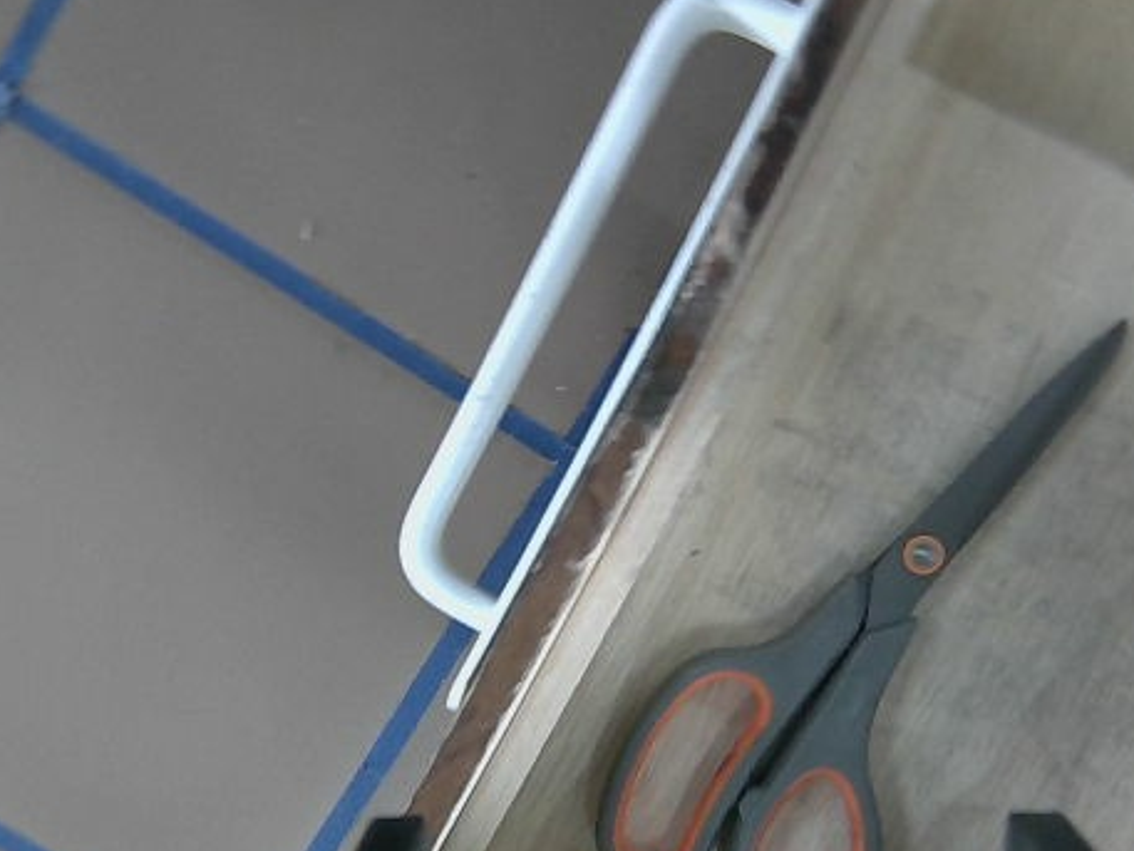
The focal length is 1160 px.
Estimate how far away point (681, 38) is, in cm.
27.0
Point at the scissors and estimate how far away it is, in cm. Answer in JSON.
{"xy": [755, 730], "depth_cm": 30.6}
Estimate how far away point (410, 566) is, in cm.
27.6
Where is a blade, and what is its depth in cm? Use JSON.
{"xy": [904, 574], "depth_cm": 30.5}
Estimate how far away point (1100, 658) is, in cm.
31.0
